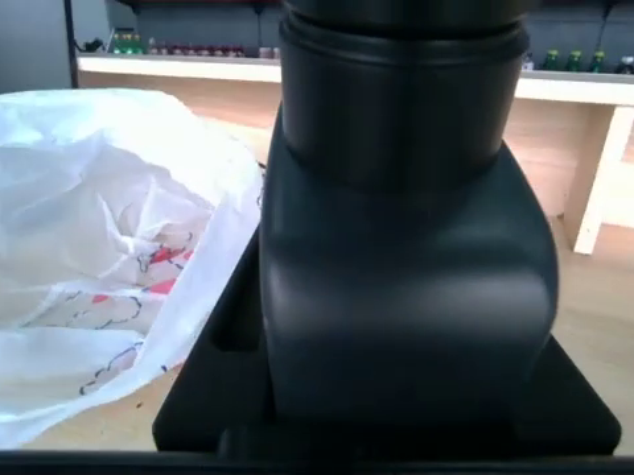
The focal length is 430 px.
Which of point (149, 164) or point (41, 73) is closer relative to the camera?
point (149, 164)

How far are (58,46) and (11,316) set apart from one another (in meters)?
0.434

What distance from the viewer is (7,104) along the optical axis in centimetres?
32.9

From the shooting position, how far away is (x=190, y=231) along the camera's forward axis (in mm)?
419

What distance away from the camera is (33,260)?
38.4 cm

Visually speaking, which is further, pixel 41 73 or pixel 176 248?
pixel 41 73

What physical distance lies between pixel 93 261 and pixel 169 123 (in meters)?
0.141

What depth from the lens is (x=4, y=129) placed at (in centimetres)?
31.8

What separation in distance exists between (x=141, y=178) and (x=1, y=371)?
0.188 m

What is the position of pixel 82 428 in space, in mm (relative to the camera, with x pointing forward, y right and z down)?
(260, -139, 113)

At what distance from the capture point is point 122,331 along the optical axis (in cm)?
32.2

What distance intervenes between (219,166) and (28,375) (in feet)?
0.686

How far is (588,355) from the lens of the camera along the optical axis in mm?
294

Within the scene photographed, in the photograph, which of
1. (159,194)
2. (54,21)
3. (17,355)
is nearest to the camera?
(17,355)

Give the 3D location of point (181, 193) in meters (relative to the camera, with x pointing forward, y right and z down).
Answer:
(0.409, -0.126, -0.041)

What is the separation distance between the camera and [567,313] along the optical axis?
1.091ft

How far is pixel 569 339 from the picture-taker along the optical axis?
308 millimetres

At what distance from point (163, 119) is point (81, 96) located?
6.8 centimetres

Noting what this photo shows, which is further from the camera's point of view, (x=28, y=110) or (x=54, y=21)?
(x=54, y=21)

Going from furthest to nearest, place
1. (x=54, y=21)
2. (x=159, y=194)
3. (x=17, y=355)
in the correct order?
(x=54, y=21), (x=159, y=194), (x=17, y=355)

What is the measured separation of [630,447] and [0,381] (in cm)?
38.5

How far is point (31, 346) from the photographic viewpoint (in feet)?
0.990

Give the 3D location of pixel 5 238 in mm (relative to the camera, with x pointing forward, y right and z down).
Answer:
(388, -273, 1)
